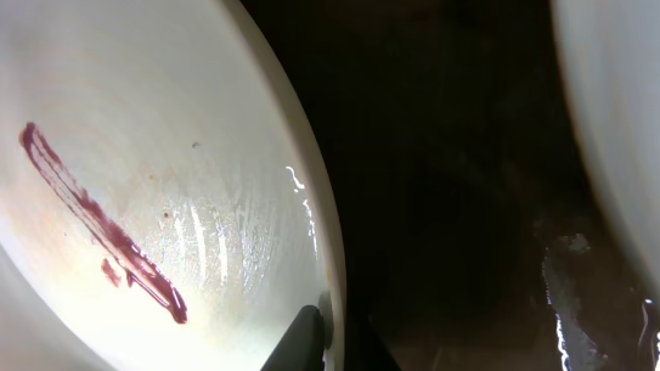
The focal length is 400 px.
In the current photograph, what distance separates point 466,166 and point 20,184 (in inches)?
6.09

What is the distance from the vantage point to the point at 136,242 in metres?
0.125

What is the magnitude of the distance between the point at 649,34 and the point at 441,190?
0.129ft

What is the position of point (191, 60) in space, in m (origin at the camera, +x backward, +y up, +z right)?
(-0.089, 0.028, -0.031)

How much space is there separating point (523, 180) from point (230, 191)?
0.066 meters

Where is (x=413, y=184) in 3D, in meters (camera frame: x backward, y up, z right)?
(-0.079, 0.000, 0.017)

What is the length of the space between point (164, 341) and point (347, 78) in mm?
116

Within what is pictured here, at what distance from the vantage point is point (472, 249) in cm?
7.9

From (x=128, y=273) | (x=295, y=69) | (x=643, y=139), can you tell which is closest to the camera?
(x=643, y=139)

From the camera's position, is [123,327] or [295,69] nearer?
[295,69]

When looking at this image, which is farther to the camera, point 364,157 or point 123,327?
point 123,327

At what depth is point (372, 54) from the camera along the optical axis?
0.072 m

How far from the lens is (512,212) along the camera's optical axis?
73mm

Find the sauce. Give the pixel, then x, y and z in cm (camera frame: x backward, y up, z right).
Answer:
(100, 226), at (-13.1, -1.4, -7.6)

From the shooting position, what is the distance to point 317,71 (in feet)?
0.255

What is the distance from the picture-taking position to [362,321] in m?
0.084

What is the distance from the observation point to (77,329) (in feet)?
0.542

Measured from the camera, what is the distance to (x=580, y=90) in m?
0.061
